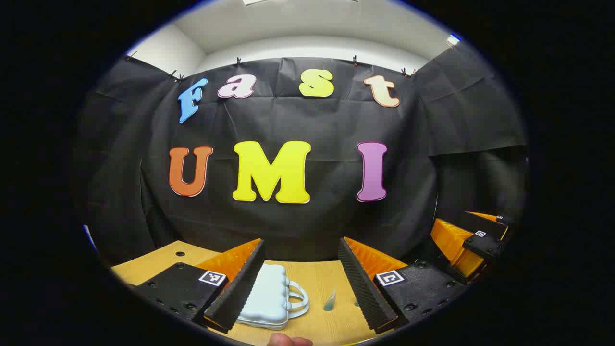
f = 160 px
true distance the spot at pixel [196, 110] to the spot at pixel [237, 190] = 19 inches.
the spot at pixel [264, 113] depth estimate = 22 inches.
spatial distance the spot at pixel [365, 97] to the spot at pixel [416, 139] = 14 inches.
the spot at pixel [237, 190] camera depth = 22 inches.
distance camera to the spot at pixel [365, 97] = 24 inches.
the spot at pixel [300, 274] depth value = 19 inches.
shallower of the spot at pixel [416, 139] and the spot at pixel [196, 110] = The spot at pixel [196, 110].
measured depth of the spot at pixel [405, 127] = 24 inches.
